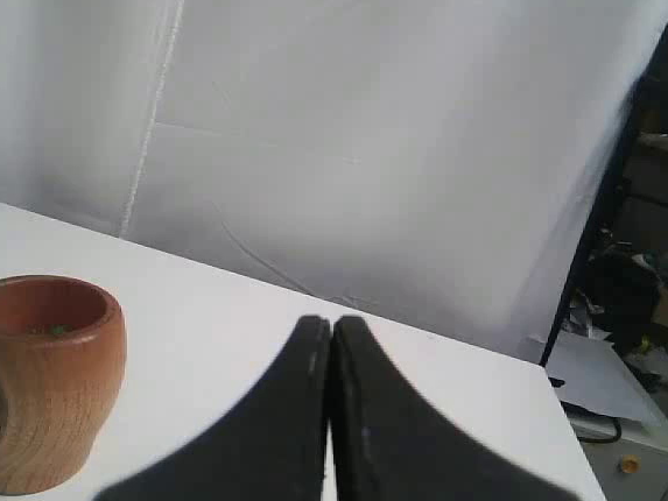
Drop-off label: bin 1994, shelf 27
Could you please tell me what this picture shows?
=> A brown, rounded pot stands on a white table in front of a pale sheet-like backdrop, with dark gripper fingers at the bottom and some clutter off to the right.
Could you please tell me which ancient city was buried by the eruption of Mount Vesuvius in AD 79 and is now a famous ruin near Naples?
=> That city was Pompeii.
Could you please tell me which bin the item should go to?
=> It should go to bin 1994.
How far is the spot at (620, 142) to the mortar at (36, 378)? Use a full sentence.
=> The spot at (620, 142) and the mortar at (36, 378) are 67.9 cm apart.
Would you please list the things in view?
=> There is a brown pot, a white table, a pale backdrop, a dark upright post, dark gripper fingers and some clutter at the right.
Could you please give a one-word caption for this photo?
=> Pot
